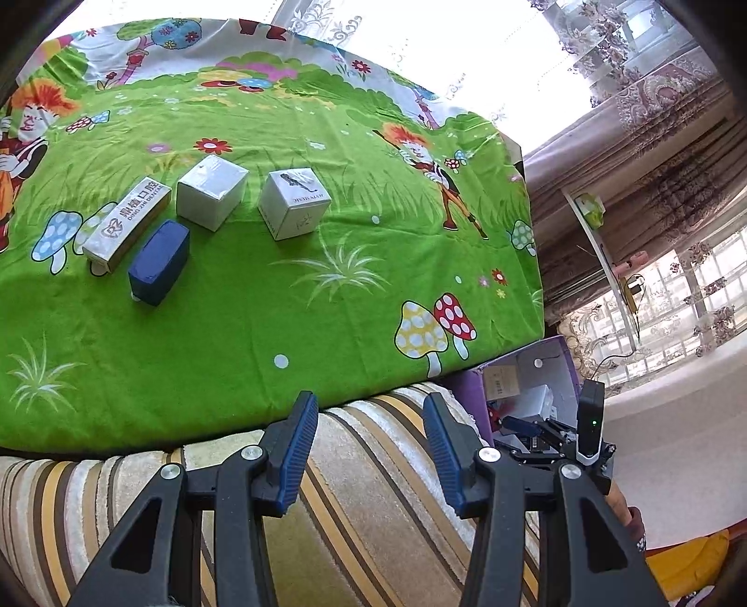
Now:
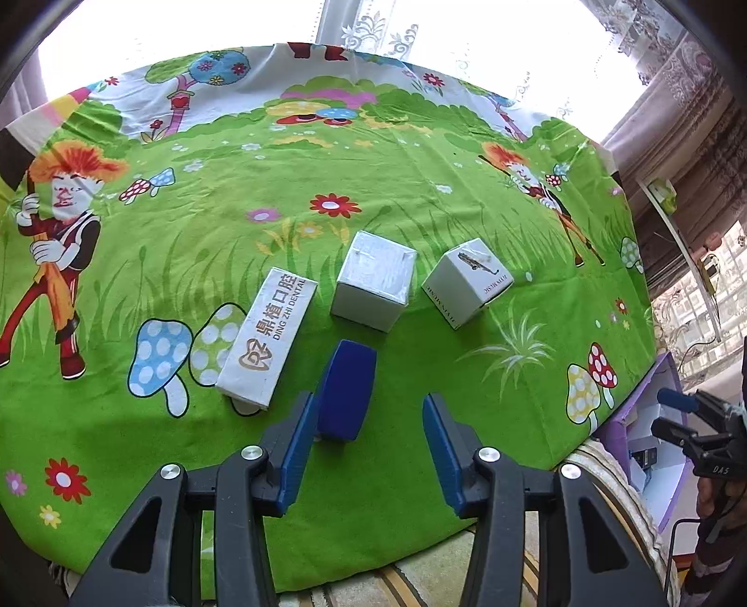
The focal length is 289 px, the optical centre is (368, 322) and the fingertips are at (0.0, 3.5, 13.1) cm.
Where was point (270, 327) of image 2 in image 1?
[128, 212]
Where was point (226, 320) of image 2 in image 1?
[107, 212]
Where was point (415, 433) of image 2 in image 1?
[216, 311]
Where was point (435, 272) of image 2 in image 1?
[264, 191]
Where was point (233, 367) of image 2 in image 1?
[97, 235]
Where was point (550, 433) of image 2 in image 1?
[367, 353]
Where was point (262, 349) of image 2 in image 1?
[118, 225]
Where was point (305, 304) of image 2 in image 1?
[156, 200]
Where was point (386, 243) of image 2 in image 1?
[227, 164]
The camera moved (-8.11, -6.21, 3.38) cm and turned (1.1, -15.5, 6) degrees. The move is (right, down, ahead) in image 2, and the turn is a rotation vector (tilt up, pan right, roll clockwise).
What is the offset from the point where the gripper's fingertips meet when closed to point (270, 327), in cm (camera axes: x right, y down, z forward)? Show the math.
In image 1: (128, 212)
Lens distortion: too large to triangulate
Depth ≈ 15.0 cm
Right of the camera ≈ -5.3 cm
Down from the camera ≈ 0.2 cm
From the fingertips = (right, down, depth) - fingertips = (-5.3, 0.2, 15.0) - (0.0, 3.5, 13.1) = (-5.3, -3.3, 1.9) cm
Would the fingertips close on that exact spot? no
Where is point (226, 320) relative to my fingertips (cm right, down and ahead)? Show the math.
In image 1: (107, 212)
Lens distortion: too large to triangulate
Depth ≈ 16.2 cm
Right of the camera ≈ -8.7 cm
Down from the camera ≈ -0.2 cm
From the fingertips = (right, down, depth) - fingertips = (-8.7, -0.2, 16.2) - (0.0, 3.5, 13.1) = (-8.7, -3.7, 3.1) cm
Would the fingertips close on that exact spot? no
